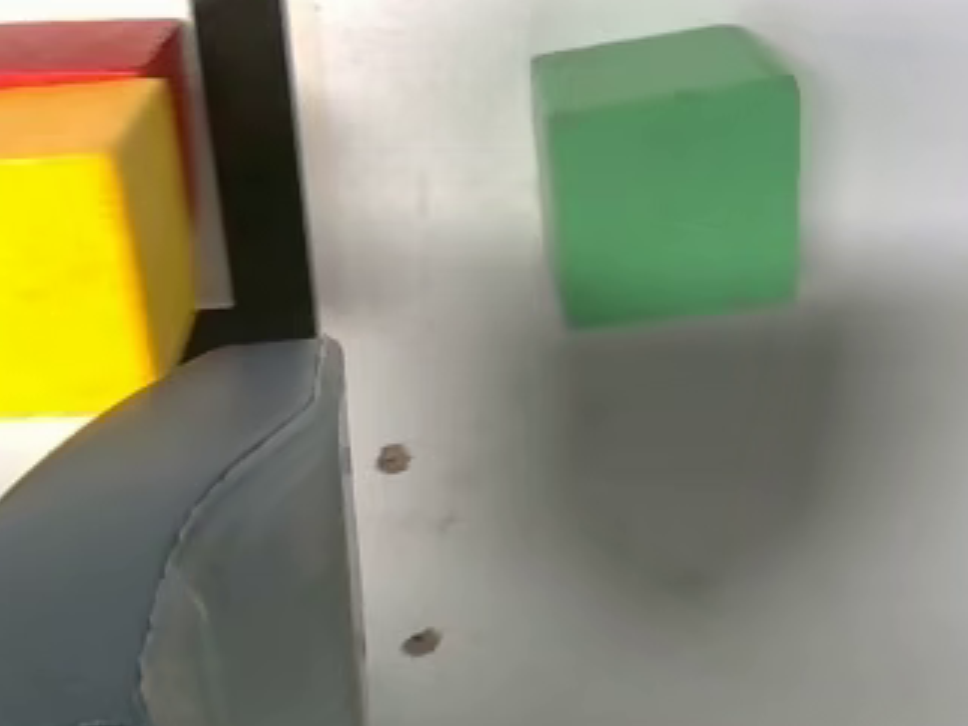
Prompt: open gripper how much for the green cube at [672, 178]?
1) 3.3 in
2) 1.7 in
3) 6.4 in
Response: 2

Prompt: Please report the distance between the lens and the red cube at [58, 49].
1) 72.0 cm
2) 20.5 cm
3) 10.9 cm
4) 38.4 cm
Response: 2

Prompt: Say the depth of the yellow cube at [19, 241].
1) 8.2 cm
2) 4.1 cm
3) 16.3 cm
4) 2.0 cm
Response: 3

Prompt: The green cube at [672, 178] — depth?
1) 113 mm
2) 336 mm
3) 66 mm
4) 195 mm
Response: 4

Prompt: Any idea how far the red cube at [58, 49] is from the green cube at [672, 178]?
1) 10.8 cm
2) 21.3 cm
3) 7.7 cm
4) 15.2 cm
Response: 1

